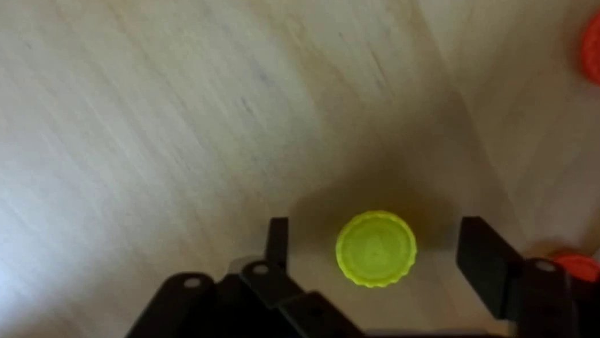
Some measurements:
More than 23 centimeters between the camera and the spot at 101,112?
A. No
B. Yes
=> A. No
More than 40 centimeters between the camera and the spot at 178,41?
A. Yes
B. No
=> B. No
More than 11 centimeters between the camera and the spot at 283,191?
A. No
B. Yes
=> B. Yes
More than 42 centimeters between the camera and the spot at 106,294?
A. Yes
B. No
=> B. No
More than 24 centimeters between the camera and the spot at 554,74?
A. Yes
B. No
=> B. No
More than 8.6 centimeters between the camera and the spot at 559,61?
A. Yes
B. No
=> A. Yes
